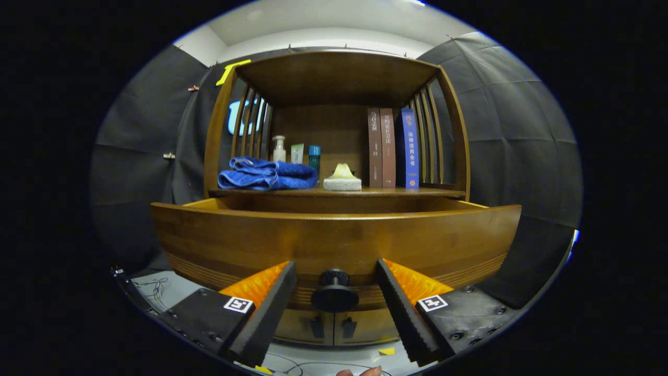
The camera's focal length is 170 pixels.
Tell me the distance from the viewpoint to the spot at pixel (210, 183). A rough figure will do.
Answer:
0.28 m
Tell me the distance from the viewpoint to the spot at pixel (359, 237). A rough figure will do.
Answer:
0.14 m
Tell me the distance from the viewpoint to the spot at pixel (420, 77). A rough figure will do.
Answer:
0.33 m
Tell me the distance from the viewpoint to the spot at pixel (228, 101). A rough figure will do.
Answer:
0.28 m
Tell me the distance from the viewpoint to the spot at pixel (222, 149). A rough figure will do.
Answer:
0.87 m
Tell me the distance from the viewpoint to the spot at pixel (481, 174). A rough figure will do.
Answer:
0.63 m
